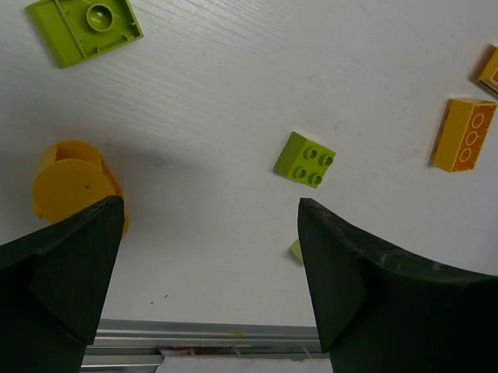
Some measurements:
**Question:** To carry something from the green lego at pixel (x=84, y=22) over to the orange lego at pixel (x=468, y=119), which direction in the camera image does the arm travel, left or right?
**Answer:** right

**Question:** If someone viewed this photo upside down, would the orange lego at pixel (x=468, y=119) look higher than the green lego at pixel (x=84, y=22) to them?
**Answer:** yes

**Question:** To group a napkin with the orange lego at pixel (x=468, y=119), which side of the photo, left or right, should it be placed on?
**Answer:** right

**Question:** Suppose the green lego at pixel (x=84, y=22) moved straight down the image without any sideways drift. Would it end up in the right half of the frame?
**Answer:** no

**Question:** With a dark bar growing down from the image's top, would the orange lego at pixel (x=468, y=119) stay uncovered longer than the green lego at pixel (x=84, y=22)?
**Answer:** yes

